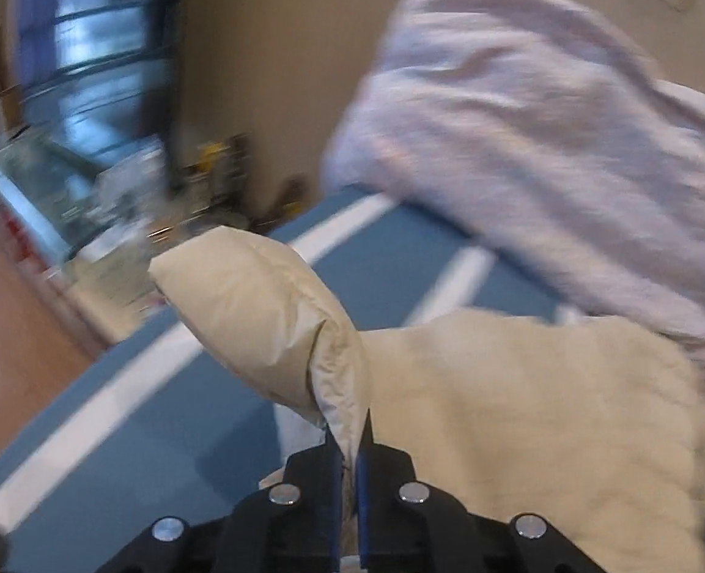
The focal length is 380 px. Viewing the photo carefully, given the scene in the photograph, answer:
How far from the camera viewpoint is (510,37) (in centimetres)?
34.2

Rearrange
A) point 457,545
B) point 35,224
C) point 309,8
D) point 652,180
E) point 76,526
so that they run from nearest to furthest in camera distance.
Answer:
point 457,545
point 76,526
point 652,180
point 309,8
point 35,224

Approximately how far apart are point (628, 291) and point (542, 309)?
0.117m

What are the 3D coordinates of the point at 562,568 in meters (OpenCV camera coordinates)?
(0.041, 0.052, 0.048)

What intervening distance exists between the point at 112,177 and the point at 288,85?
15.14 inches

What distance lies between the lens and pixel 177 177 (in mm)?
728

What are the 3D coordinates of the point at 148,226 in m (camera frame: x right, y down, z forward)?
(-0.414, -0.132, 0.684)

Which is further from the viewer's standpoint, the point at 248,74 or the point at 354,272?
the point at 248,74

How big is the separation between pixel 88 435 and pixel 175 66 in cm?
67.2

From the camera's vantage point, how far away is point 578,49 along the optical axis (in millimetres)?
313

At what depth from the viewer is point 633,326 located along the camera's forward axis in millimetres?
335

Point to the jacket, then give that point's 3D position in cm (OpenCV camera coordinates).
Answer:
[534,418], at (11.9, 8.3, 21.5)

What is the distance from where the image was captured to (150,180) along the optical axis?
0.680m

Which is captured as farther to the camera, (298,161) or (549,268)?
(298,161)

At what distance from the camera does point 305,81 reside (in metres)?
0.615

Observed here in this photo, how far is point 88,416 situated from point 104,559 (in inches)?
3.88

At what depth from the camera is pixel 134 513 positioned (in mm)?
165

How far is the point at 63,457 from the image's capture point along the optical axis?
17.3 cm
